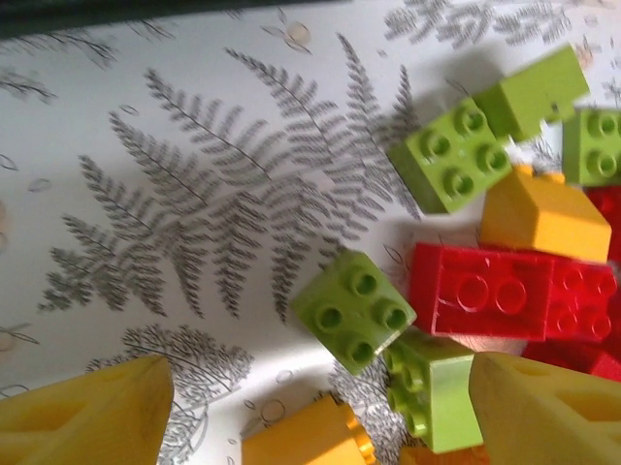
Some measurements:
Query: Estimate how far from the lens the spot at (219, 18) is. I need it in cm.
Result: approximately 13.6 centimeters
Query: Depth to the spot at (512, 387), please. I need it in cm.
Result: approximately 7.5 centimeters
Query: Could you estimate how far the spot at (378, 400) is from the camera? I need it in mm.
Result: approximately 152 millimeters
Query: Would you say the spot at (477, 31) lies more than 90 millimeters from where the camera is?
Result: yes
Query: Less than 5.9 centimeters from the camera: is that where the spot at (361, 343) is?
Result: no
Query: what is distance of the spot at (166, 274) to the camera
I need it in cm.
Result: approximately 13.5 centimeters
